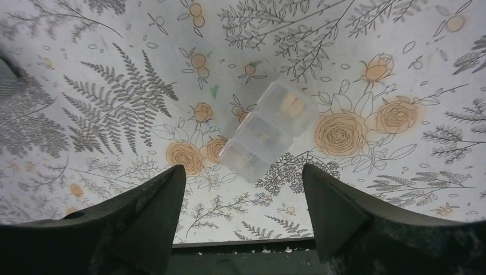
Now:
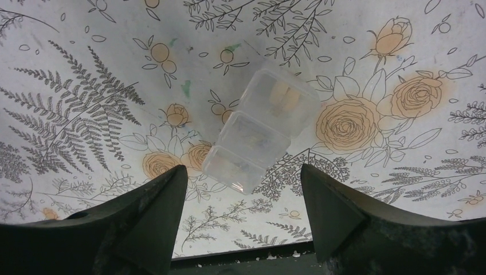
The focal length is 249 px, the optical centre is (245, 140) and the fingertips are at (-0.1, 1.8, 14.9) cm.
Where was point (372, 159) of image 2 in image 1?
[360, 166]
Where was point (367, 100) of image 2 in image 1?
[357, 115]
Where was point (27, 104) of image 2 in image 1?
[82, 91]
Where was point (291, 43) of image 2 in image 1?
[301, 64]
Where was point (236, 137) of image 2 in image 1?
[250, 133]
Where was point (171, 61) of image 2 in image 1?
[206, 68]
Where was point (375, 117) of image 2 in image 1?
[363, 129]
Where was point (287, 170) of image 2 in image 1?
[288, 169]
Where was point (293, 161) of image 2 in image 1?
[293, 161]
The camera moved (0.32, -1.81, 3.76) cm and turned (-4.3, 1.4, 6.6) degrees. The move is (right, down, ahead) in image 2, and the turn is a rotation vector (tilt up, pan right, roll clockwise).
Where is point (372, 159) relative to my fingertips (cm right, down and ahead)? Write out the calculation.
Same point in image 1: (360, 166)
Lens distortion: small
Without the rotation = (360, 166) rotated by (4.3, -1.4, -6.6) degrees = (353, 134)
Shift in y = 134 - 159 = -25 px
Pixels from centre = 134 - 140 = -6 px
Depth = (focal length * move down - pixels from centre * move ahead) / shift = (249 * (-1.81) - (-6) * 3.76) / (-25) = (-450.69 - (-22.56)) / (-25) = -428.13 / (-25) = 17.1 cm
Right of the camera = (x - centre x) * depth / focal length = (372 - 245) * 17.1 / 249 = 8.7 cm
Down from the camera = (y - centre y) * depth / focal length = (159 - 140) * 17.1 / 249 = 1.3 cm
Offset = (right, down, depth) - fingertips = (8.7, 1.3, 17.1) - (-0.1, 1.8, 14.9) = (8.8, -0.5, 2.2) cm
If I closed now, would that point be between the fingertips? no
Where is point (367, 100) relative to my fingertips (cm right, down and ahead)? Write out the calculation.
Same point in image 1: (357, 115)
Lens distortion: small
Without the rotation = (357, 115) rotated by (4.3, -1.4, -6.6) degrees = (346, 84)
Shift in x = 346 - 367 = -21 px
Pixels from centre = 346 - 245 = 101 px
Depth = (focal length * move right - pixels from centre * move ahead) / shift = (249 * 0.32 - 101 * 3.76) / (-21) = (79.68 - 379.76) / (-21) = -300.08 / (-21) = 14.3 cm
Right of the camera = (x - centre x) * depth / focal length = (367 - 245) * 14.3 / 249 = 7.0 cm
Down from the camera = (y - centre y) * depth / focal length = (100 - 140) * 14.3 / 249 = -2.3 cm
Offset = (right, down, depth) - fingertips = (7.0, -2.3, 14.3) - (-0.1, 1.8, 14.9) = (7.1, -4.1, -0.6) cm
If I closed now, would that point be between the fingertips? no
